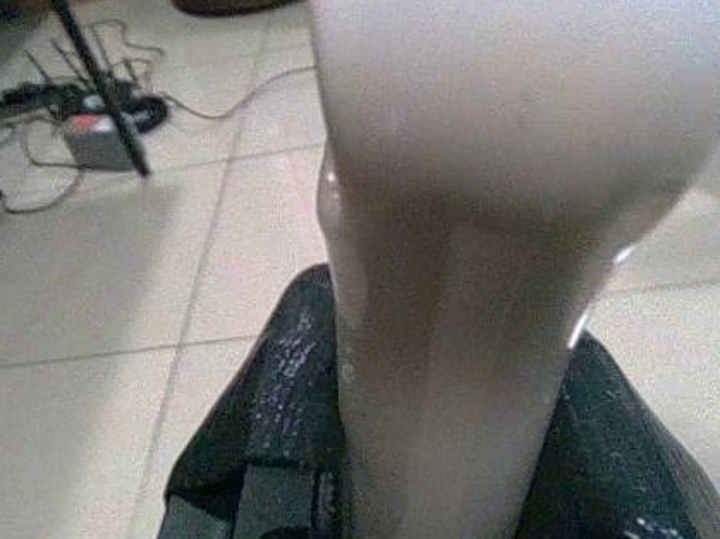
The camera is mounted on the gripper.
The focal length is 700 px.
depth reading for pixel (222, 459) - 61 mm
depth of pixel (401, 395) - 58 mm
viewer distance to pixel (291, 412) - 63 mm
pixel (518, 412) range from camera - 60 mm
direct distance pixel (222, 459)–pixel (549, 119) - 39 mm
pixel (265, 397) depth (from camera) - 64 mm
